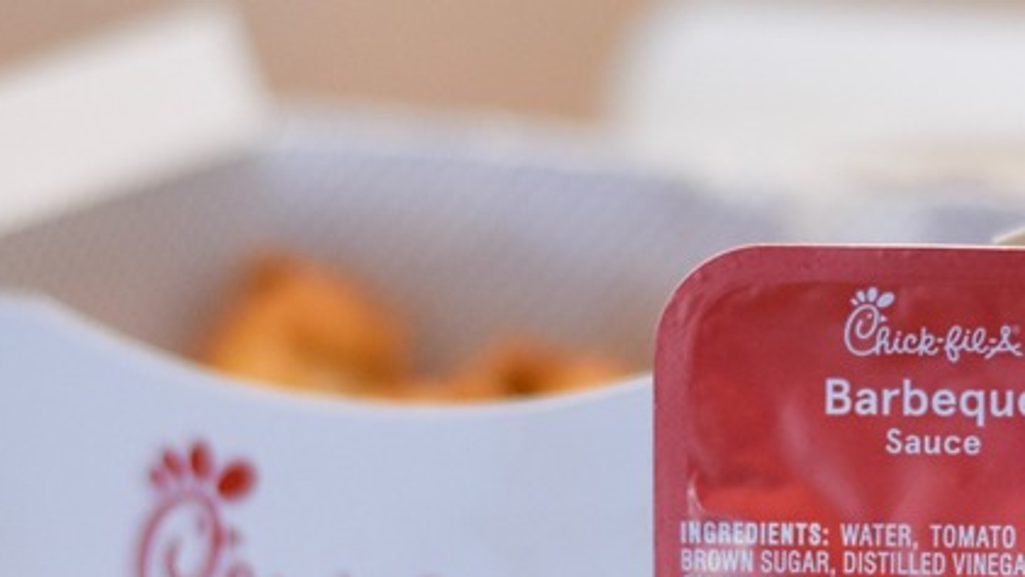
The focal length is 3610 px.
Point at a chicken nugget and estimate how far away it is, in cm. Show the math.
Pixel: (307, 332)
Edge pixels: (225, 312), (407, 356)
Span in the image = √((407 − 225)² + (356 − 312)²) = 187 px
Physical span ≈ 2.4 cm
Depth = focal length × physical span ÷ span in the image = 3610 × 2.4 ÷ 187 = 46.3 cm
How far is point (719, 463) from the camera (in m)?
0.345
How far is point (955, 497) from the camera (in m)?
0.344
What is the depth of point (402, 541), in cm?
37.2
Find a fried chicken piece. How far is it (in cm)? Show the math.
Pixel: (519, 373)
Edge pixels: (402, 393), (629, 368)
Span in the image = √((629 − 402)² + (393 − 368)²) = 228 px
Physical span ≈ 2.8 cm
Depth = focal length × physical span ÷ span in the image = 3610 × 2.8 ÷ 228 = 44.3 cm
